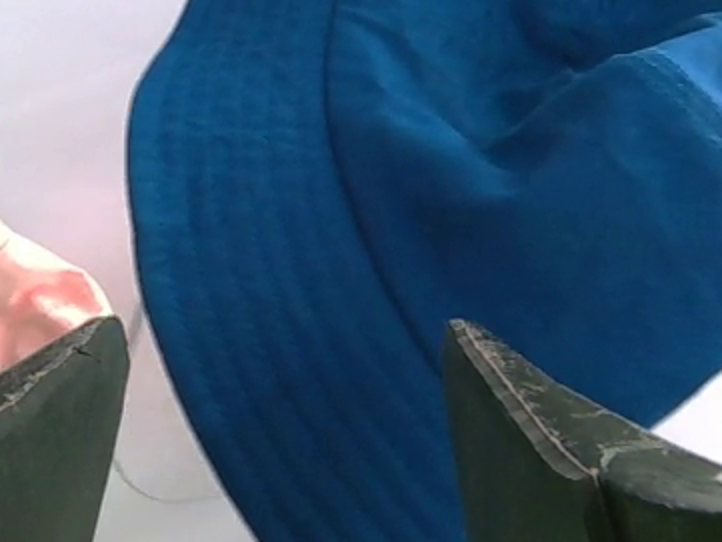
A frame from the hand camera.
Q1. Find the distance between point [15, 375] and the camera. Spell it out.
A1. eleven centimetres

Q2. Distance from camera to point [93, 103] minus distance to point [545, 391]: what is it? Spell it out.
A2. seventy centimetres

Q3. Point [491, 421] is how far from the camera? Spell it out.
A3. eleven centimetres

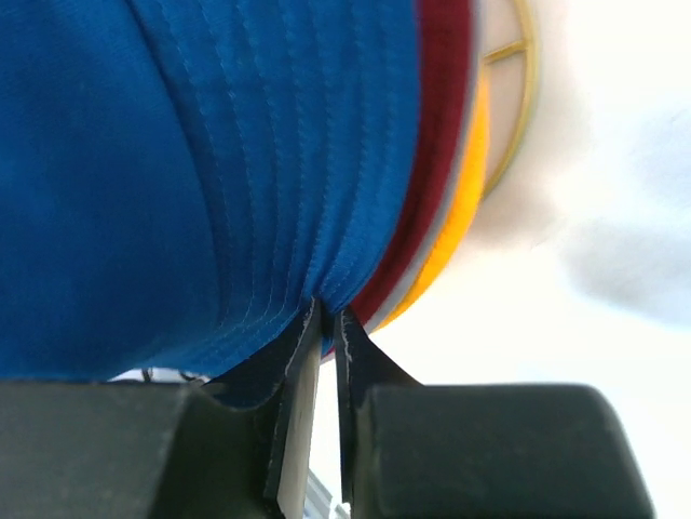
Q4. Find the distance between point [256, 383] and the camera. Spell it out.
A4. eight centimetres

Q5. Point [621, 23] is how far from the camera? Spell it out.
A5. fifteen centimetres

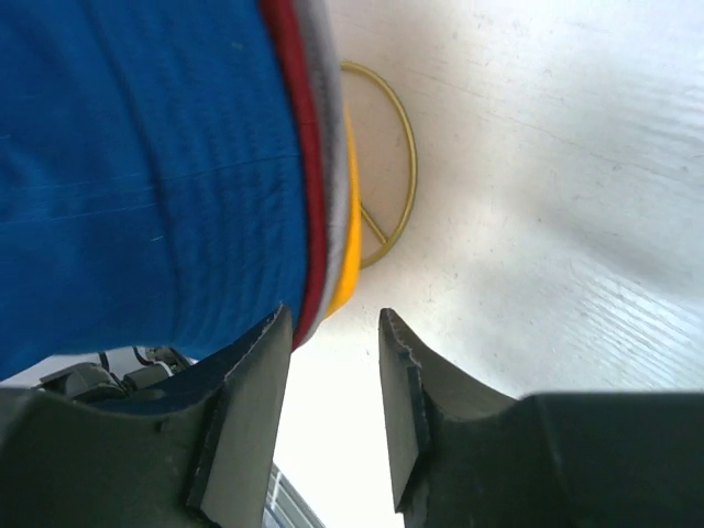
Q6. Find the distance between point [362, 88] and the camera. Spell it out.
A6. twenty-eight centimetres

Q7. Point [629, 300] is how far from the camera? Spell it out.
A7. nineteen centimetres

